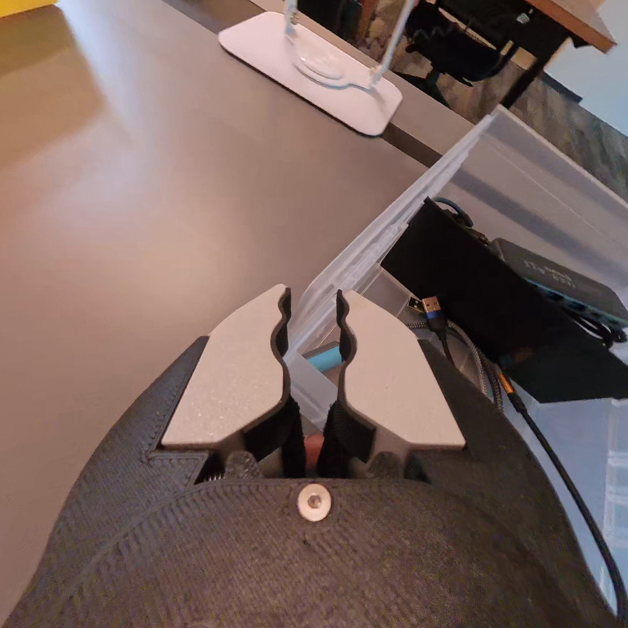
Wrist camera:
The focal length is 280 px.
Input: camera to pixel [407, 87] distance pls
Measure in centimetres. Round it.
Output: 44
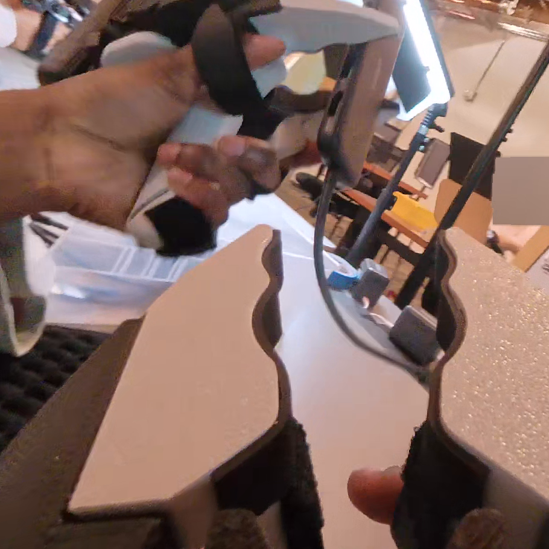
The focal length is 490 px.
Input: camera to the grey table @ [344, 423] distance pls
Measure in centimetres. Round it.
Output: 46
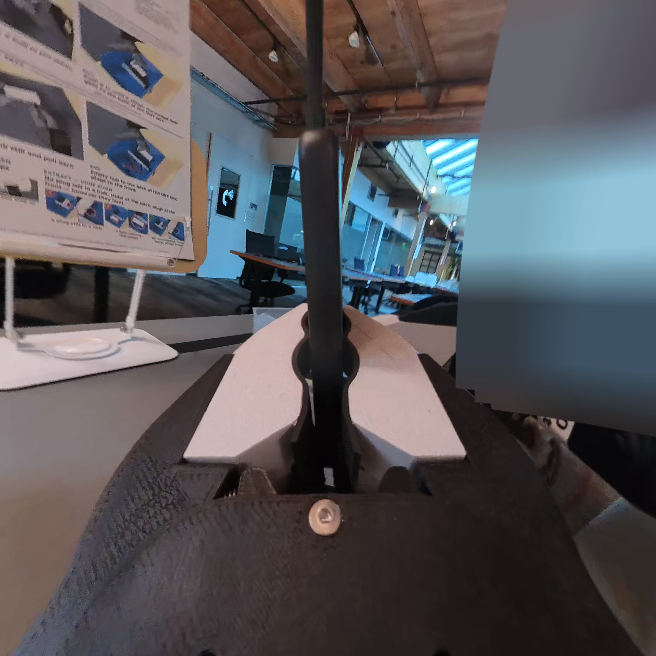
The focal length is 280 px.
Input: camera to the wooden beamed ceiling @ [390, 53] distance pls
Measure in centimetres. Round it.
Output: 339
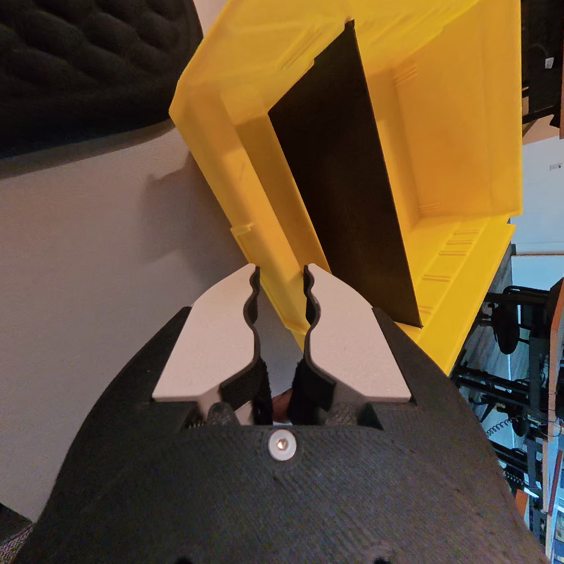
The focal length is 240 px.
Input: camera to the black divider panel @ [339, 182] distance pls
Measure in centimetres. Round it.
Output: 16
